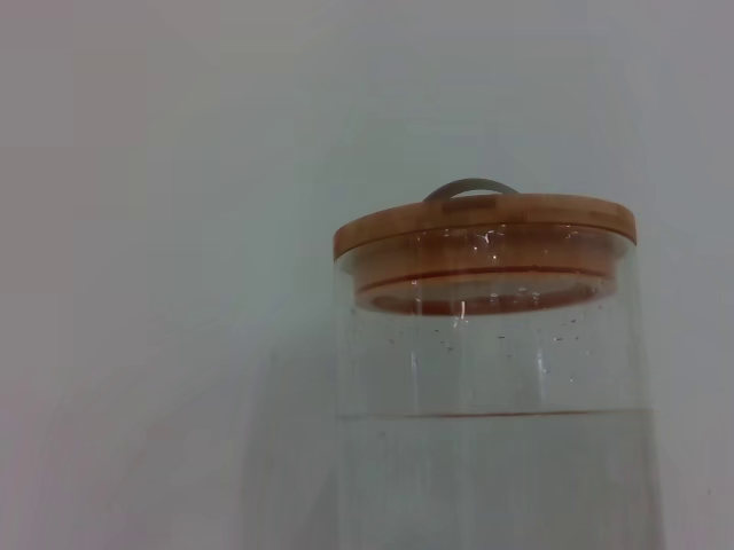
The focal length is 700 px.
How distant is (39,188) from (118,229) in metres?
0.053

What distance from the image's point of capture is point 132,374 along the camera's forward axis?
16.71 inches

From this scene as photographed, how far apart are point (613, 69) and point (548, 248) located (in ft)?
0.997

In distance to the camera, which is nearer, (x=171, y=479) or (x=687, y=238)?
(x=171, y=479)

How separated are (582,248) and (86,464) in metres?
0.303

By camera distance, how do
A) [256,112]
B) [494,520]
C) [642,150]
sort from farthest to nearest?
1. [642,150]
2. [256,112]
3. [494,520]

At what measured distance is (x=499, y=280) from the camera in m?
0.297

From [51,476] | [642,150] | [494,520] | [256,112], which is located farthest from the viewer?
[642,150]

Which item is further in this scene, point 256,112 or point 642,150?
point 642,150

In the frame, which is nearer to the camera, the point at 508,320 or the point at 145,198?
the point at 508,320

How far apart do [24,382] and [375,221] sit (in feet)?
0.786

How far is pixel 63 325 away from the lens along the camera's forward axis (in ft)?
1.380

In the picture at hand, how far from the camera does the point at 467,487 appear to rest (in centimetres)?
30.8

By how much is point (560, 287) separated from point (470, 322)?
42 millimetres

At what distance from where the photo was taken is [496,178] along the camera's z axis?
0.501 m

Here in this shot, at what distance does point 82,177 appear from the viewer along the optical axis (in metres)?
0.438

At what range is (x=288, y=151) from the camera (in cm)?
47.0

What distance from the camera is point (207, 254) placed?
1.463 ft

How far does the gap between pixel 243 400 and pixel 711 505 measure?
0.364m

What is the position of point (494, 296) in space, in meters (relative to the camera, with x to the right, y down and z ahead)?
(0.061, 0.008, 0.312)

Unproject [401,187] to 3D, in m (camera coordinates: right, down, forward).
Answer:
(0.030, -0.063, 0.484)

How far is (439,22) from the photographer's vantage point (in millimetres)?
508

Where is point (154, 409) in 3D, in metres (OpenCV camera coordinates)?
(-0.124, 0.080, 0.424)
